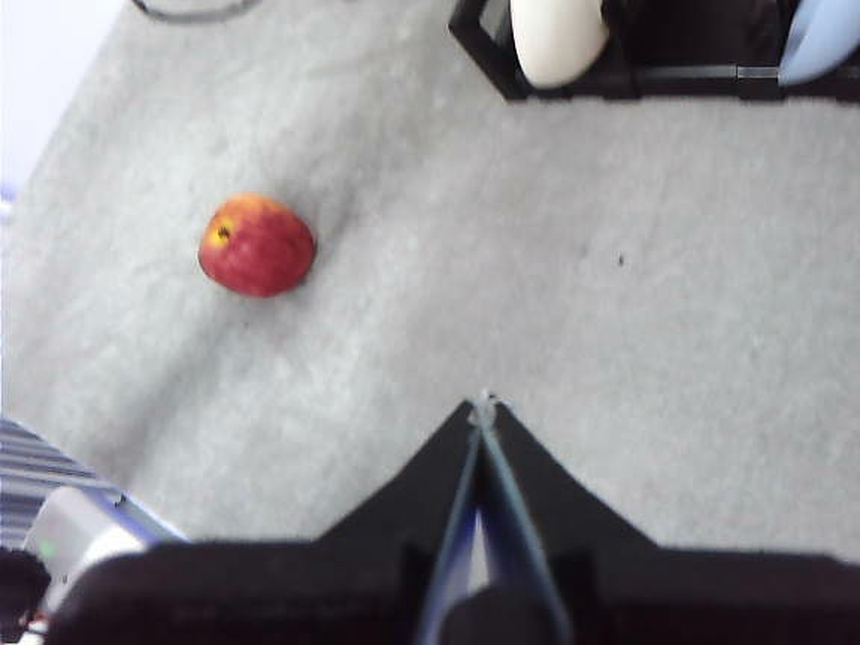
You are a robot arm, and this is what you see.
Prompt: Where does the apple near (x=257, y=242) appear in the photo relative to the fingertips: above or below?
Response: Above

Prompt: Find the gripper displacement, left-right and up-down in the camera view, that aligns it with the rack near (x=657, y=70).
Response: 10.0 centimetres to the right, then 4.6 centimetres up

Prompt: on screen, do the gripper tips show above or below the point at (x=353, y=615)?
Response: Above

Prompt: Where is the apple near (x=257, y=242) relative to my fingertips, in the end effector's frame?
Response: 15.8 centimetres to the left, then 6.8 centimetres down, then 32.7 centimetres forward

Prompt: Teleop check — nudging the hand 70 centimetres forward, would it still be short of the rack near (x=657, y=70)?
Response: No

